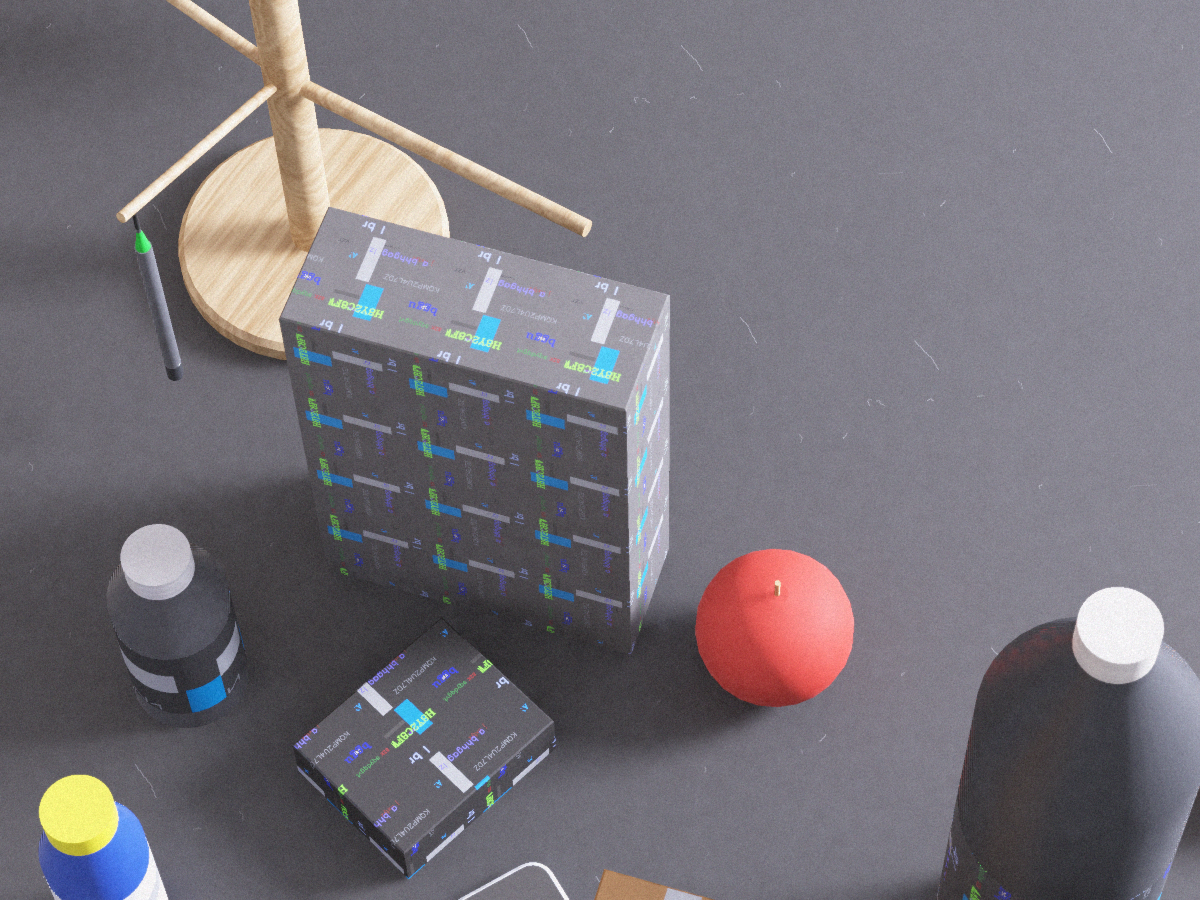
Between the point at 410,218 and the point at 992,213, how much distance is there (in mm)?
289

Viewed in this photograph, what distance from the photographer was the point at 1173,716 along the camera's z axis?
1.124 metres

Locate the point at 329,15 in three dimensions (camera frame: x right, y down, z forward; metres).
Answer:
(-0.141, -0.226, 1.626)

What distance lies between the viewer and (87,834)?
4.118ft

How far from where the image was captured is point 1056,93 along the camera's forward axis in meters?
1.592

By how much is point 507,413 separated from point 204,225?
0.322 meters

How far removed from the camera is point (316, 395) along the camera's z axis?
1318 millimetres

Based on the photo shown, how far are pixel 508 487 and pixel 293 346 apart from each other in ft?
0.375

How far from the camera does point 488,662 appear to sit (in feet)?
4.600

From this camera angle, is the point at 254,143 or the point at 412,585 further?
the point at 254,143

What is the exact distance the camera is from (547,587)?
4.603 feet

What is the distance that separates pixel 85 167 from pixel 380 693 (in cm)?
35.1

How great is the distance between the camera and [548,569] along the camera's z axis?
1.387 m

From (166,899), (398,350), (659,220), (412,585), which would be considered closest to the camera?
(398,350)

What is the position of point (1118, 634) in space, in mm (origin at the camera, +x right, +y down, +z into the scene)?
(181, 64, 1089)

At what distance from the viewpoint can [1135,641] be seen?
108.8cm

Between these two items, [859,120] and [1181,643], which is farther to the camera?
[859,120]
